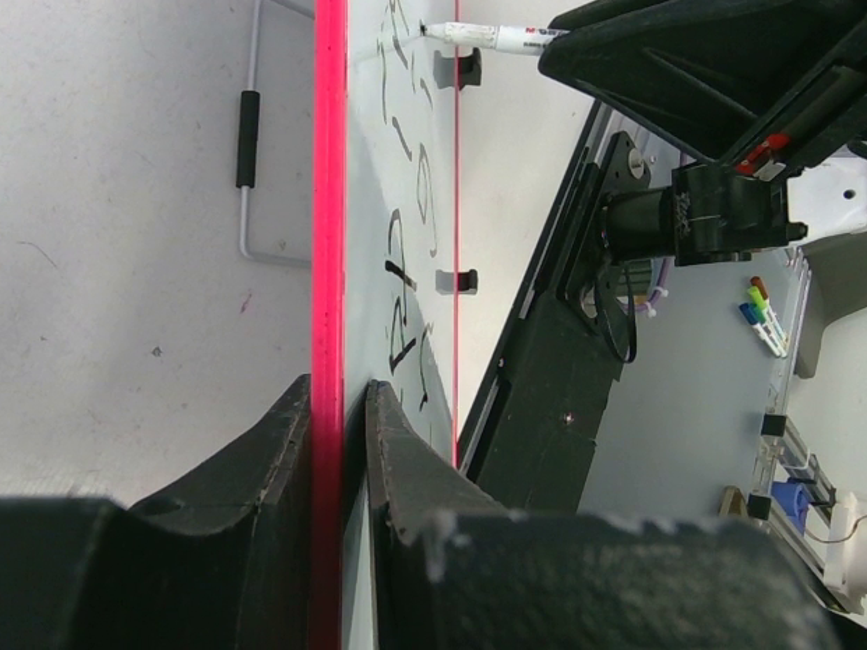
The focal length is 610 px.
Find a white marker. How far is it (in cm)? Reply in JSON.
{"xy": [508, 39], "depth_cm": 23.5}
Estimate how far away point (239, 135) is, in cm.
33.2
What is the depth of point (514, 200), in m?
0.486
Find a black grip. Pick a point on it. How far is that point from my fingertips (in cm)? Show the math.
Where the fingertips would meet: pixel (343, 391), depth ≈ 14.9 cm
Black grip: pixel (250, 98), depth ≈ 33.5 cm
Ahead = object depth − fingertip depth = 33.5 − 14.9 = 18.6 cm
Right of the fingertips ≈ -5.8 cm
Down from the fingertips ≈ -14.2 cm
Distance = √(ahead² + right² + down²) = √(18.6² + (-5.8)² + (-14.2)²) = 24.1 cm
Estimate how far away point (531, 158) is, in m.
0.501
